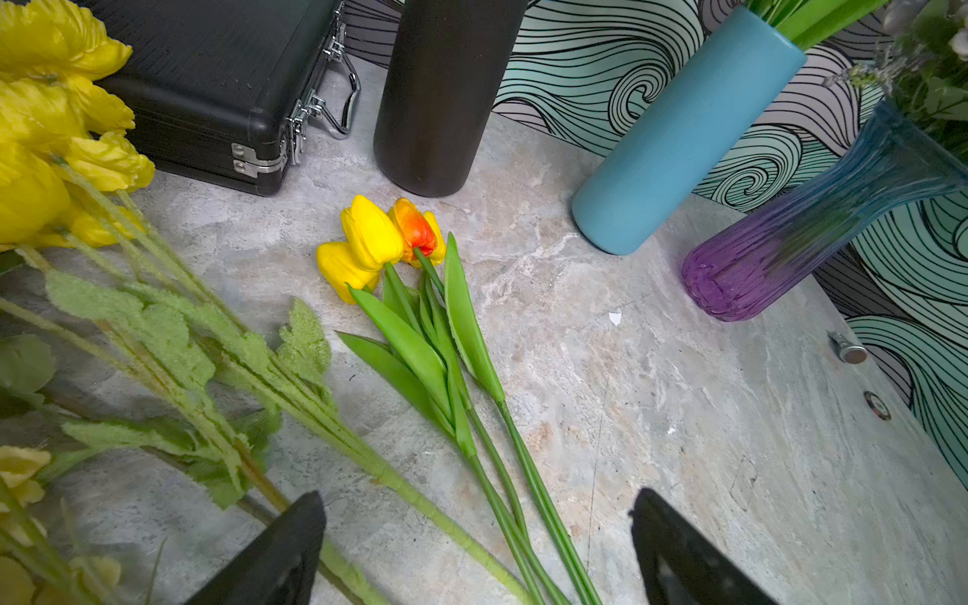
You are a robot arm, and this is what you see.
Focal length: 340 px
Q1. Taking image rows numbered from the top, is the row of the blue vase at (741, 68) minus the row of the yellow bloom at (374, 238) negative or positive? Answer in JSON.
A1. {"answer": "negative"}

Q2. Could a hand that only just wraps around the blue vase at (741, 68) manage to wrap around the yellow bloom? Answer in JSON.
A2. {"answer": "yes"}

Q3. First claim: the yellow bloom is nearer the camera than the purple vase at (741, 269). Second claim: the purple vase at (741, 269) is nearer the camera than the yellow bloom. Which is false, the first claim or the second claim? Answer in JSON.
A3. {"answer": "the second claim"}

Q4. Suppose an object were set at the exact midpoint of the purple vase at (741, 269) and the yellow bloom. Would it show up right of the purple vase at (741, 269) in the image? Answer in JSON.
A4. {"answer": "no"}

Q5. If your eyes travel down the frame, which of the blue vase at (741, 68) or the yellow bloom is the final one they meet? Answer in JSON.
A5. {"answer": "the yellow bloom"}

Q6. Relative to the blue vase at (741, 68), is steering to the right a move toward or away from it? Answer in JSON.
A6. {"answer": "toward"}

